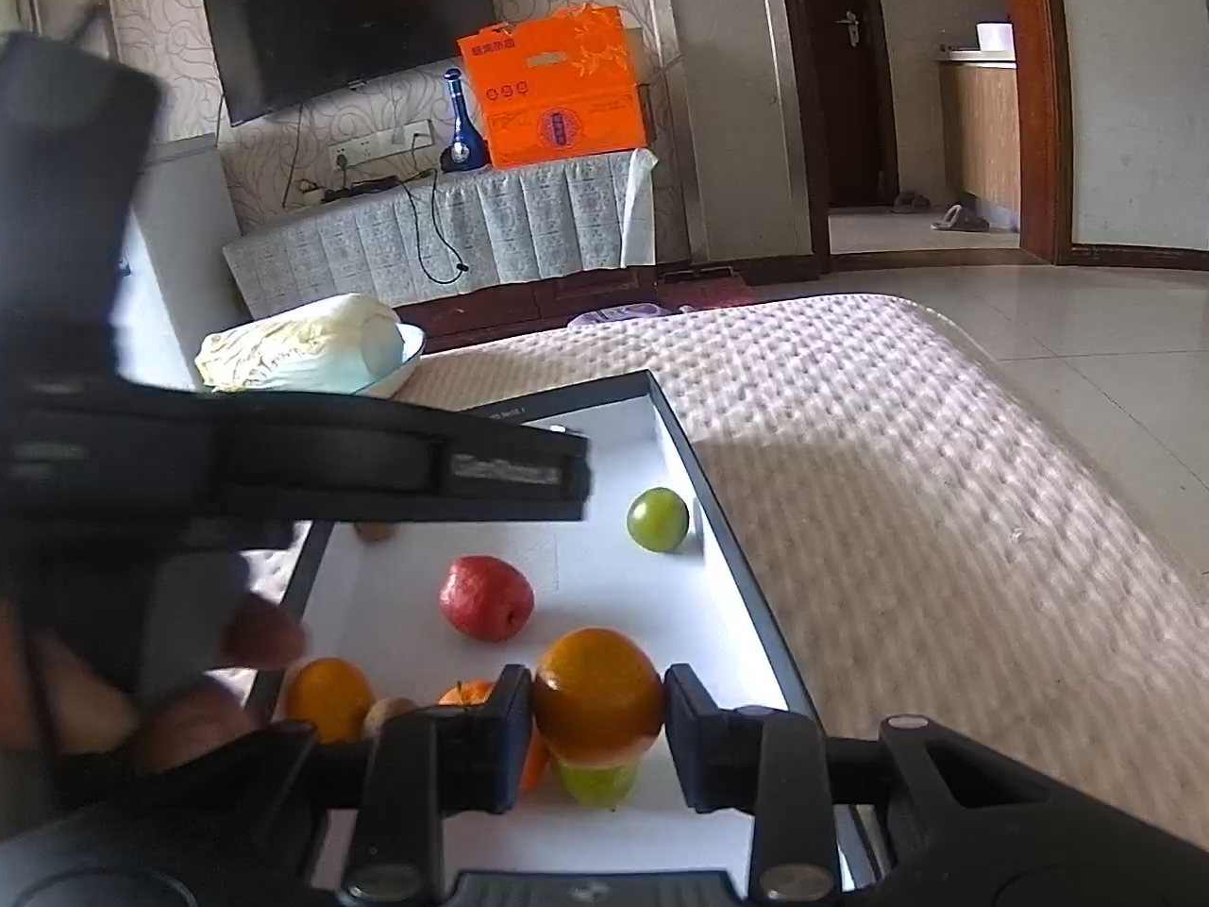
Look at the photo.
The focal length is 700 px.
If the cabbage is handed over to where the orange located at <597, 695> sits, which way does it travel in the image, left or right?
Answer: right
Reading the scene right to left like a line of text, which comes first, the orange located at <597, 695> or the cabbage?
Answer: the orange
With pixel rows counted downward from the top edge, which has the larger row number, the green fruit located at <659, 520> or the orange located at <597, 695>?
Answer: the orange
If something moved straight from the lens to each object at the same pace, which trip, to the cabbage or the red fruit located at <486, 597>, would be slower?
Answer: the cabbage
